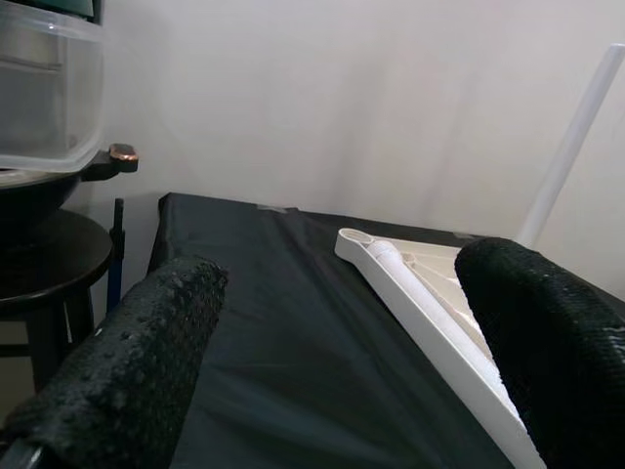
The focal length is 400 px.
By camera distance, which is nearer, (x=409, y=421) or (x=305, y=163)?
(x=409, y=421)

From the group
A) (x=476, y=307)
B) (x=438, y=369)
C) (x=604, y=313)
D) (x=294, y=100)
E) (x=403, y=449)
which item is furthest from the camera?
(x=294, y=100)

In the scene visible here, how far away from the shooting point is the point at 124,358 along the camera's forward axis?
0.192 feet

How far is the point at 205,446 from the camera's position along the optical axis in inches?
9.74

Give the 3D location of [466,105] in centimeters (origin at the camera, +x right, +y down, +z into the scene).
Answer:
(33.3, -28.5, 85.8)

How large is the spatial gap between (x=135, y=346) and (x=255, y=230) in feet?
1.934

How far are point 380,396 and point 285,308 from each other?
146 millimetres

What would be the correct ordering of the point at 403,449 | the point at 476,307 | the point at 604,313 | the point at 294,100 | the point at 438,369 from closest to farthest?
the point at 604,313 < the point at 476,307 < the point at 403,449 < the point at 438,369 < the point at 294,100

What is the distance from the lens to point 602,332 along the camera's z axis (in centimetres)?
6.1

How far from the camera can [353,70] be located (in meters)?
0.758

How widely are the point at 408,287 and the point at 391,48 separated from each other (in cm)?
51.1

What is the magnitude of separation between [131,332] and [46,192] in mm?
438

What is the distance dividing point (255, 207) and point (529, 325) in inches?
27.95

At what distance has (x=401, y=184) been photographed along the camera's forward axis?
890 millimetres

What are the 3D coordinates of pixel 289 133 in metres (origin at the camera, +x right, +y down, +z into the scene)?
(-0.046, -0.198, 0.769)

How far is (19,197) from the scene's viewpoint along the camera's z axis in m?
0.389

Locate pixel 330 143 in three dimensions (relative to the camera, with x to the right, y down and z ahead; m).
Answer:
(0.035, -0.187, 0.802)

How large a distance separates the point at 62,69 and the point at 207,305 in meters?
0.425

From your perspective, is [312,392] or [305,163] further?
[305,163]

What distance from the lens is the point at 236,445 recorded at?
252 mm

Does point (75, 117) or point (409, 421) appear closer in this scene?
point (409, 421)

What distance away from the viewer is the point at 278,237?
640 millimetres

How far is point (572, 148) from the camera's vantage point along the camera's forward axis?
675mm
